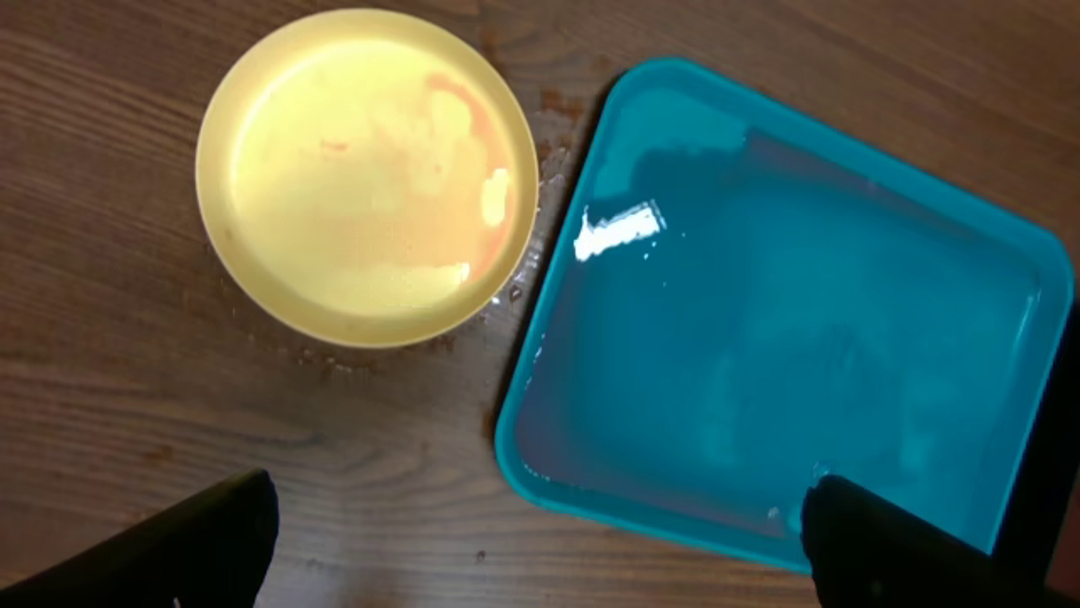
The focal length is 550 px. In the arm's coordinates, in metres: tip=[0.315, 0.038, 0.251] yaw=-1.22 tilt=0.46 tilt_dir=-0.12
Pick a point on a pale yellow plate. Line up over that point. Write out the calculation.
Pale yellow plate: pixel (365, 157)
Going straight down, the gripper lands at: (450, 340)
Offset right in the image ≈ -0.049 m
Offset up in the image ≈ 0.110 m
Image right, in the arm's axes = (cos(yaw), sin(yaw)) = (cos(-1.22), sin(-1.22)) = (0.344, -0.939)
Image up, in the arm's axes = (-sin(yaw), cos(yaw)) = (0.939, 0.344)
Move = offset right × image right + offset up × image up = -0.049 × (0.344, -0.939) + 0.110 × (0.939, 0.344) = (0.086, 0.084) m
Target = tip + move = (0.315, 0.038) + (0.086, 0.084) = (0.401, 0.122) m
Distance to move = √(0.086² + 0.084²) = 0.120 m
Lined up to begin with (within 0.02 m)? 0.120 ≥ 0.02, so no
